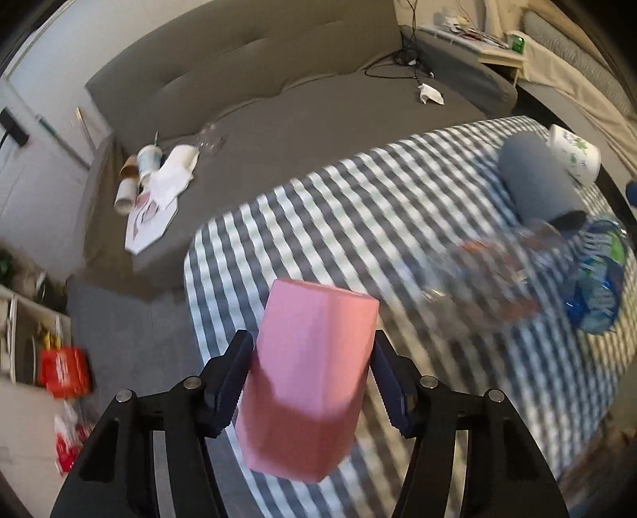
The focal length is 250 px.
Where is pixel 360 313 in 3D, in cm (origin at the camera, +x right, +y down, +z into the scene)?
(2.0, 1.6, 9.6)

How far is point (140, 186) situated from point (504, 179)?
90.4 centimetres

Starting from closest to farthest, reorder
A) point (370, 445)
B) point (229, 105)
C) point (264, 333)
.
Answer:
point (264, 333)
point (370, 445)
point (229, 105)

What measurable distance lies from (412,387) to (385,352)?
23 millimetres

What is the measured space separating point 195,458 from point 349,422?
0.063m

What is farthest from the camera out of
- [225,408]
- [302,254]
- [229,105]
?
[229,105]

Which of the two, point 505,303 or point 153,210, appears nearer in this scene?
point 505,303

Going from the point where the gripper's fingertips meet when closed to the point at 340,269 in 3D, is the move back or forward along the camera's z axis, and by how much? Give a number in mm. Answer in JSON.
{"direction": "forward", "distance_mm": 55}

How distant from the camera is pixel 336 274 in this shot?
18.5 cm

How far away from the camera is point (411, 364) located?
0.086 m

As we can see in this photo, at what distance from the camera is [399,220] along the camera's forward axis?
192 mm

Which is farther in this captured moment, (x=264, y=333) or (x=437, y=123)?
(x=437, y=123)

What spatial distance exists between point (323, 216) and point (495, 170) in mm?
201

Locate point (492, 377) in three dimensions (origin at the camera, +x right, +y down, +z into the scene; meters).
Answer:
(0.135, 0.077, 0.131)

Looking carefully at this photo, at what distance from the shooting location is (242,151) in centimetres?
57.9

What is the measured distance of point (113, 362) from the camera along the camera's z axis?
774 mm

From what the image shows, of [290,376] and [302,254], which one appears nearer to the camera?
[290,376]

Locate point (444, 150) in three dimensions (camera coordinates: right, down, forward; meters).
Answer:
(0.146, -0.133, 0.212)

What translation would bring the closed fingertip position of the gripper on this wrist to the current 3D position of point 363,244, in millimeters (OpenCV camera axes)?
(43, -57, 60)

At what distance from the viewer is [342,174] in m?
0.221

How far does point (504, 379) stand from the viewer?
5.00 inches

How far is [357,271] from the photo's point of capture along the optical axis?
0.183 metres

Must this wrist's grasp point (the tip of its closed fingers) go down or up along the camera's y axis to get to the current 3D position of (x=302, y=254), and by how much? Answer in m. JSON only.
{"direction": "up", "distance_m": 0.050}

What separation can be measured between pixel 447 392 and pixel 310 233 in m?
0.161

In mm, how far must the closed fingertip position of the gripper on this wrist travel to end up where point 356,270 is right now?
73

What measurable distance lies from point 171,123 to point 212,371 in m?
0.910

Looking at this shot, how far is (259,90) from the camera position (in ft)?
2.191
